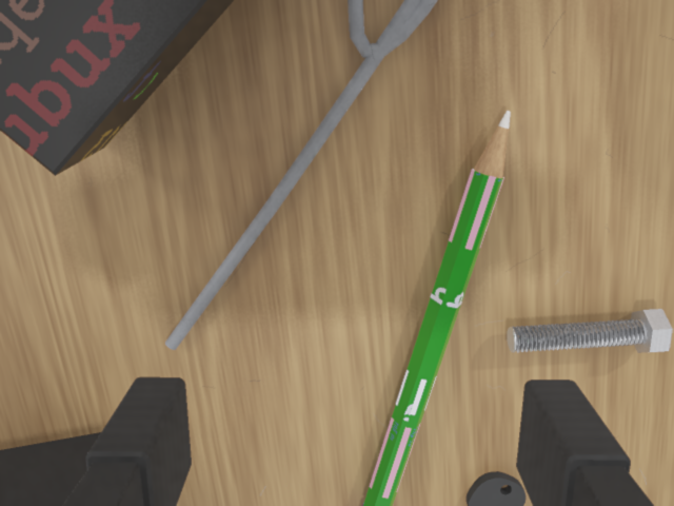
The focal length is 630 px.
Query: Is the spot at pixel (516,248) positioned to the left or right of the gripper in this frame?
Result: Right.
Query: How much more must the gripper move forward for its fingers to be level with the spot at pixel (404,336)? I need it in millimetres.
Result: 75 mm.
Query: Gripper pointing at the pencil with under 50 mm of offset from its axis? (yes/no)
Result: Yes.
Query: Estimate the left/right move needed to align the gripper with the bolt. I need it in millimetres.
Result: Right 84 mm.
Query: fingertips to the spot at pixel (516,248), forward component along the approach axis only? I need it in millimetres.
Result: 76 mm.
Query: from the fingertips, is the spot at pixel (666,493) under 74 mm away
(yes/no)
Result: No.
